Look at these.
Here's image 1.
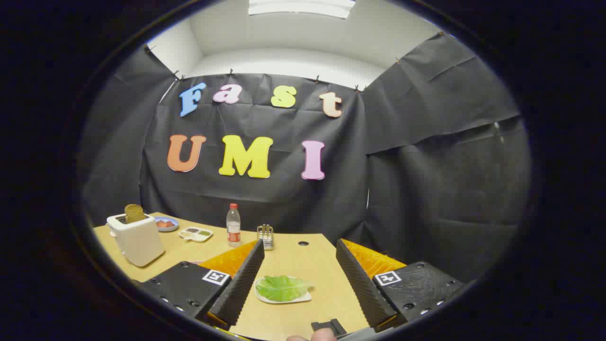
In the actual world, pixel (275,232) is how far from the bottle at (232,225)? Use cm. 47.1cm
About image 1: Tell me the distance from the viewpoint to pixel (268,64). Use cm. 106.7cm
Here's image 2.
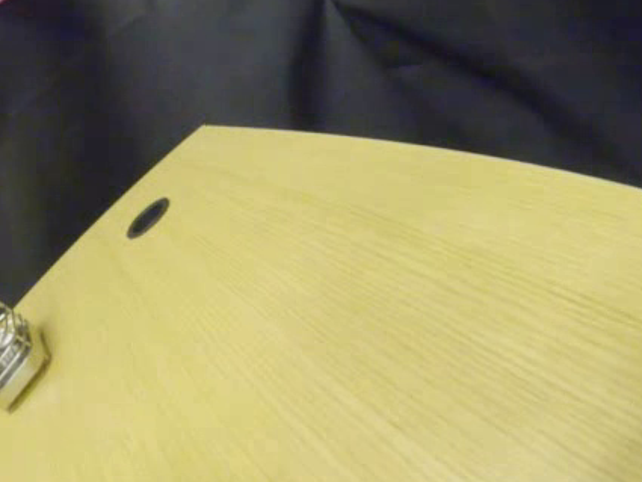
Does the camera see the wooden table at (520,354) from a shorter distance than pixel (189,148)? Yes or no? yes
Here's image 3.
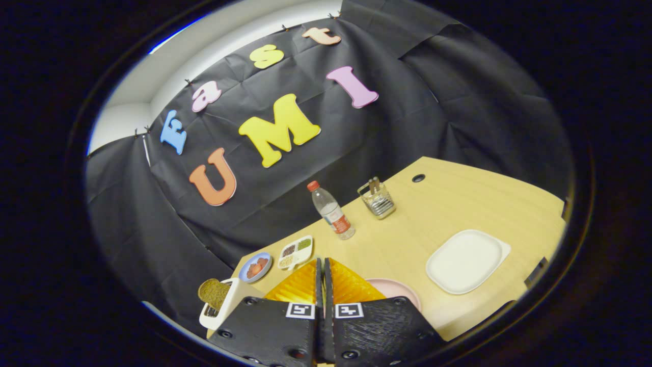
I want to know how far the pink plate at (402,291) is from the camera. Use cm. 21.7cm
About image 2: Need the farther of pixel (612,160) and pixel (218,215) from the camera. pixel (612,160)
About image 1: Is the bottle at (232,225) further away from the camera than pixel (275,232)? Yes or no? no
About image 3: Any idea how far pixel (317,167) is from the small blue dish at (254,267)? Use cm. 62.0cm
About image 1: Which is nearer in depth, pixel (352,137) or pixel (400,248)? pixel (400,248)
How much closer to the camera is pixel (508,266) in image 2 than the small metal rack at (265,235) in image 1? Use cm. 40.9cm
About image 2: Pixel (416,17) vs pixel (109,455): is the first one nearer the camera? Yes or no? no
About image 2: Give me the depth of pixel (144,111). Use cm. 70.9cm
